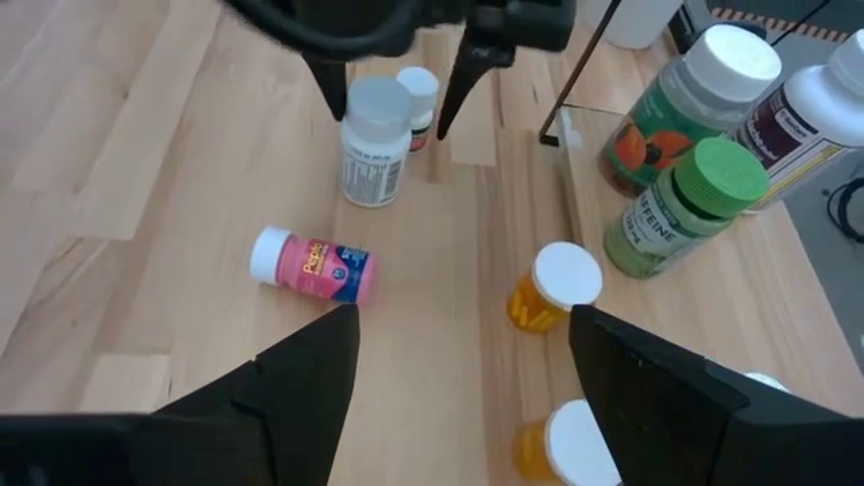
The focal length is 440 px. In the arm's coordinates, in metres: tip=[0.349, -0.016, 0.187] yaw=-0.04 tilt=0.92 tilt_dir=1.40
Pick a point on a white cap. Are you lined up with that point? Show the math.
White cap: pixel (733, 62)
Spot straight below the gripper: (394, 435)
Offset right in the picture ≈ 0.174 m
Offset up in the picture ≈ 0.182 m
Picture right, in the arm's axes = (cos(yaw), sin(yaw)) = (cos(-0.04), sin(-0.04)) = (0.999, -0.040)
Picture up, in the arm's axes = (-sin(yaw), cos(yaw)) = (0.040, 0.999)
Move = offset right × picture right + offset up × picture up = 0.174 × (0.999, -0.040) + 0.182 × (0.040, 0.999) = (0.181, 0.175) m
New position = tip + move = (0.349, -0.016) + (0.181, 0.175) = (0.530, 0.159) m
Length of the move = √(0.181² + 0.175²) = 0.252 m
Lined up (within 0.02 m)? 0.252 ≥ 0.02, so no
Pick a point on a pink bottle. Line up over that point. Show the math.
Pink bottle: pixel (326, 269)
Spot straight below the gripper: (394, 435)
Offset right in the picture ≈ -0.052 m
Offset up in the picture ≈ 0.091 m
Picture right, in the arm's axes = (cos(yaw), sin(yaw)) = (cos(-0.04), sin(-0.04)) = (0.999, -0.040)
Picture up, in the arm's axes = (-sin(yaw), cos(yaw)) = (0.040, 0.999)
Move = offset right × picture right + offset up × picture up = -0.052 × (0.999, -0.040) + 0.091 × (0.040, 0.999) = (-0.048, 0.093) m
New position = tip + move = (0.349, -0.016) + (-0.048, 0.093) = (0.301, 0.077) m
Length of the move = √((-0.048)² + 0.093²) = 0.105 m
Lined up before moving (within 0.02 m)? 0.105 ≥ 0.02, so no
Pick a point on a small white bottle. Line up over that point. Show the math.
Small white bottle: pixel (373, 128)
Spot straight below the gripper: (394, 435)
Offset right in the picture ≈ -0.030 m
Offset up in the picture ≈ 0.169 m
Picture right, in the arm's axes = (cos(yaw), sin(yaw)) = (cos(-0.04), sin(-0.04)) = (0.999, -0.040)
Picture up, in the arm's axes = (-sin(yaw), cos(yaw)) = (0.040, 0.999)
Move = offset right × picture right + offset up × picture up = -0.030 × (0.999, -0.040) + 0.169 × (0.040, 0.999) = (-0.023, 0.170) m
New position = tip + move = (0.349, -0.016) + (-0.023, 0.170) = (0.326, 0.154) m
Length of the move = √((-0.023)² + 0.170²) = 0.172 m
Lined up before moving (within 0.02 m)? 0.172 ≥ 0.02, so no
